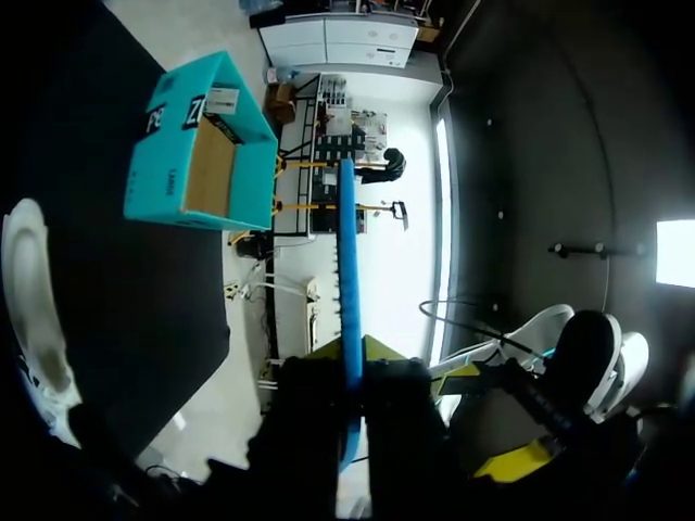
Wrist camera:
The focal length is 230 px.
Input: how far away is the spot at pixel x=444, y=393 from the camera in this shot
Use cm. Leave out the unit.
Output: 15.8
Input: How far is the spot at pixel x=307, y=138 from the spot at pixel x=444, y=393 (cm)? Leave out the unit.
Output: 346.1
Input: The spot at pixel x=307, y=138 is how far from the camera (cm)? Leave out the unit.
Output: 300.2
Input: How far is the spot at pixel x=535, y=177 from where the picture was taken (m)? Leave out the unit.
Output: 2.056
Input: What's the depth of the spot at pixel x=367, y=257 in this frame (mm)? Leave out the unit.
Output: 3072
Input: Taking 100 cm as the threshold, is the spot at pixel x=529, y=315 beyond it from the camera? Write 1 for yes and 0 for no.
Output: 1
